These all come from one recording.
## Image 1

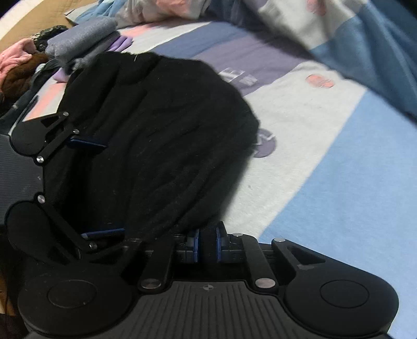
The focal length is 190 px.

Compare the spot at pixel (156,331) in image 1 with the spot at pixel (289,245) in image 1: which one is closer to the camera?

The spot at pixel (156,331) in image 1.

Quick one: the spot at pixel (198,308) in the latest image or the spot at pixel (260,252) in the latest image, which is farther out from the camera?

The spot at pixel (260,252) in the latest image.

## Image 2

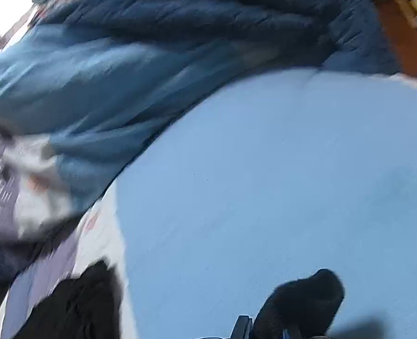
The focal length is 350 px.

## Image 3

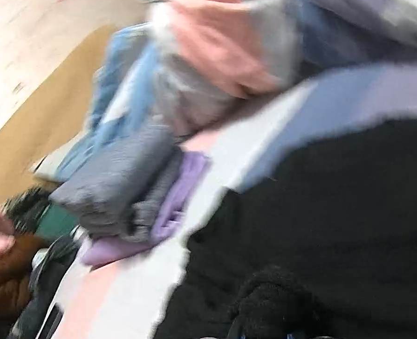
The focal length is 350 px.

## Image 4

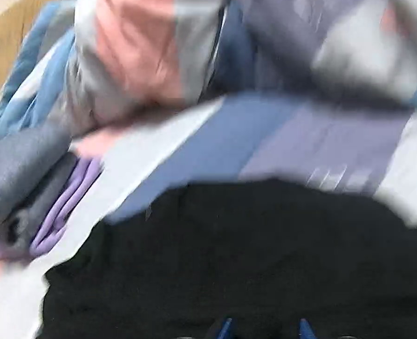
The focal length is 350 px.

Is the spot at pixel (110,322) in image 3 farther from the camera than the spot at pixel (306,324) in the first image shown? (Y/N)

Y.

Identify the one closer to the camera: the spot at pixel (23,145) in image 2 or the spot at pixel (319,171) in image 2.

The spot at pixel (319,171) in image 2.

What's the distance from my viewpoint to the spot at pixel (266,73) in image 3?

About 558 millimetres.

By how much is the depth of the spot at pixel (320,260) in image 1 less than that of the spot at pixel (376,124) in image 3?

236 millimetres.

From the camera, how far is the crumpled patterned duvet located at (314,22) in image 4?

About 351 millimetres.

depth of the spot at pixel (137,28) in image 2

About 467 millimetres.

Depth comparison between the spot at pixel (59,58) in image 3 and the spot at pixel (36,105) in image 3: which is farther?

The spot at pixel (59,58) in image 3.

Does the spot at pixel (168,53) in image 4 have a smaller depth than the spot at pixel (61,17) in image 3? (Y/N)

Y.

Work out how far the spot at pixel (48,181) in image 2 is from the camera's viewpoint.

About 536 millimetres.

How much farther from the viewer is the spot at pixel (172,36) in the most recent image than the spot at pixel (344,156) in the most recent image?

About 155 millimetres.

